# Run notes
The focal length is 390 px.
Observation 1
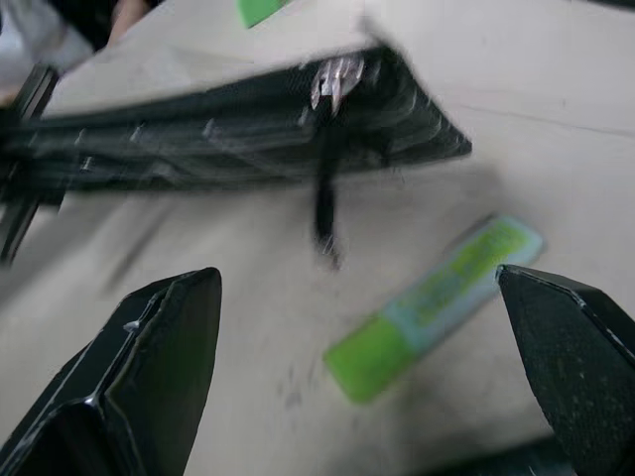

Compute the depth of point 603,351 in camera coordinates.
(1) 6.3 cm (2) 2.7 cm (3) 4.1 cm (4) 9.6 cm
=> 1
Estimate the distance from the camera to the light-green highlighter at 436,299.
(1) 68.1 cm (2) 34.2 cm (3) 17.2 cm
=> 3
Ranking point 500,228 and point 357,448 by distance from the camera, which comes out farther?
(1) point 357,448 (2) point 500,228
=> 2
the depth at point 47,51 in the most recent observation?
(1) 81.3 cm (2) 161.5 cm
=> 1
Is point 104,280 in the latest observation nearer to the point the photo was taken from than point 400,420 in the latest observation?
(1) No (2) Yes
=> 1
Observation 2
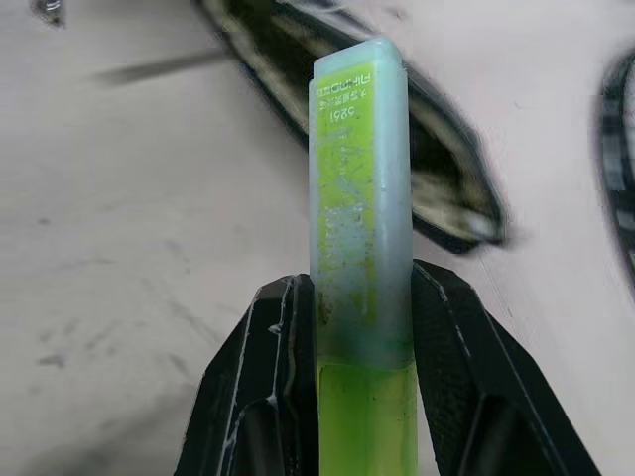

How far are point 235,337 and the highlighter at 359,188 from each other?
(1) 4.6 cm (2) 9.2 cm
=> 1
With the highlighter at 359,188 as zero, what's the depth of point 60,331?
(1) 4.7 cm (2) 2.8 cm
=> 1
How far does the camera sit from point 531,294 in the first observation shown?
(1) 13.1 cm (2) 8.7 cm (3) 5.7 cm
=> 2
